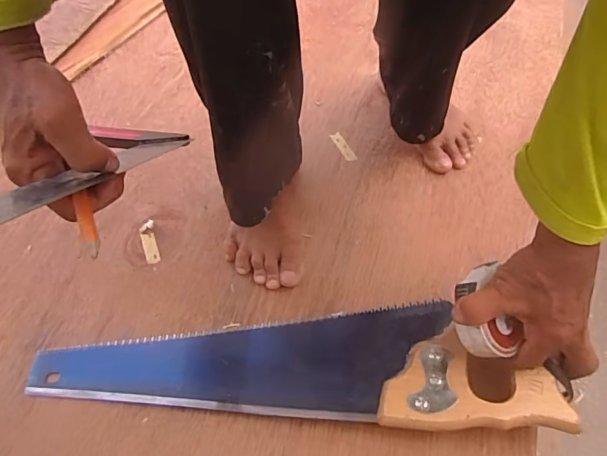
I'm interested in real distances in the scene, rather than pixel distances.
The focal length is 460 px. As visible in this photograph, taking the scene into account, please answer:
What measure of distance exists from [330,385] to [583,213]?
10.48 inches

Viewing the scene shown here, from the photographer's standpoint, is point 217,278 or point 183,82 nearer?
point 217,278

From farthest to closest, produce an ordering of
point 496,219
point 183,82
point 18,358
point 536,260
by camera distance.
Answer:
point 183,82, point 496,219, point 18,358, point 536,260

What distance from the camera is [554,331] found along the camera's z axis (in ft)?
1.23

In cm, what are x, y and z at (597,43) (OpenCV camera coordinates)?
(17.6, -11.0, 27.5)

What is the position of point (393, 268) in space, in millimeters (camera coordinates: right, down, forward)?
(109, 49, 553)

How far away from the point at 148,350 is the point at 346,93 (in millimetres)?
494

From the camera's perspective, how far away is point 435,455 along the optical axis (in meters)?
0.43

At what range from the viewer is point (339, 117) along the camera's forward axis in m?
0.71

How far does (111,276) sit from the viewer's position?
21.80 inches

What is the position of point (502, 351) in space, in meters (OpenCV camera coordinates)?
(0.171, 0.106, 0.394)

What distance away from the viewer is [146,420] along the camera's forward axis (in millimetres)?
455

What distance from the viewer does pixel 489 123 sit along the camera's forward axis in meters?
0.70

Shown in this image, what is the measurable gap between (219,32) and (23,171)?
0.18 meters

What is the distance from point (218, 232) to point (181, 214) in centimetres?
6.1

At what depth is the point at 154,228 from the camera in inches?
23.44

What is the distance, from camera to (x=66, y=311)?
52.6 cm

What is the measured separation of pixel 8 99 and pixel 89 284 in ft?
0.96

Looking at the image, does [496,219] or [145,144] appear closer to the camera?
[145,144]

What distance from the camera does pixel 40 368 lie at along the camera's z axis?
19.24 inches

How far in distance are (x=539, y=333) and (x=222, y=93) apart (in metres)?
0.33

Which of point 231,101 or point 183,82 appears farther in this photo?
point 183,82

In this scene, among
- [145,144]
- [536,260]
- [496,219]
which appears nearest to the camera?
[536,260]
